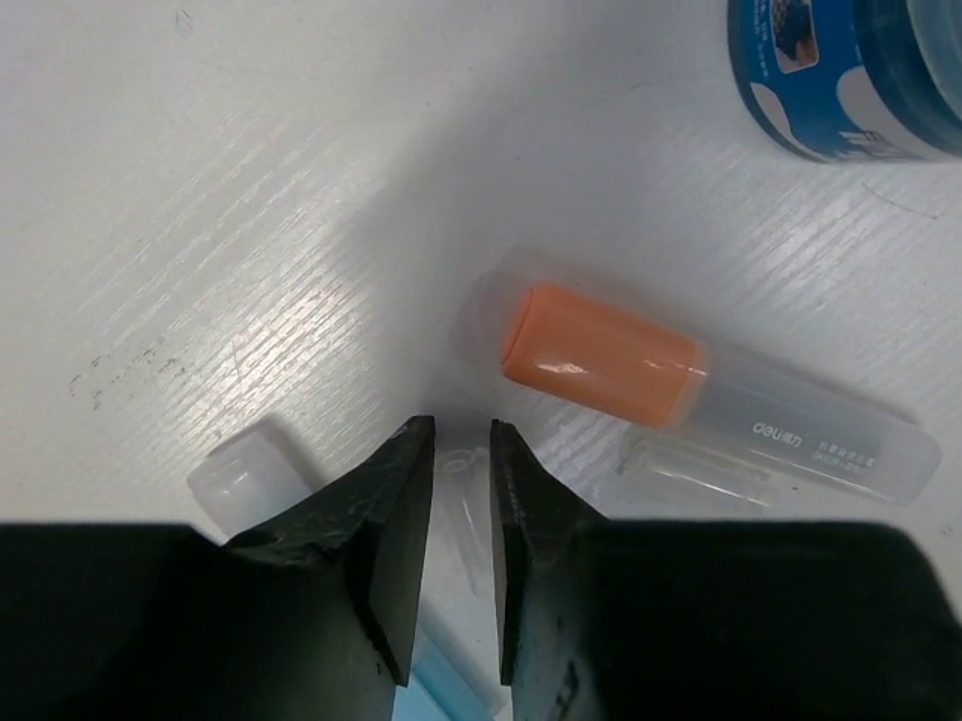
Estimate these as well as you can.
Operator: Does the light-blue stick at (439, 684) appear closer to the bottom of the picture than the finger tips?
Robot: Yes.
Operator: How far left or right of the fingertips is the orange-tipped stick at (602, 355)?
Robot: Around 0.032 m to the right.
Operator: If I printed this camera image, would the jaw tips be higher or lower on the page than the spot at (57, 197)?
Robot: In the camera image, the jaw tips appear lower than the spot at (57, 197).
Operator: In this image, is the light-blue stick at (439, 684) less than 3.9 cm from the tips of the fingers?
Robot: no
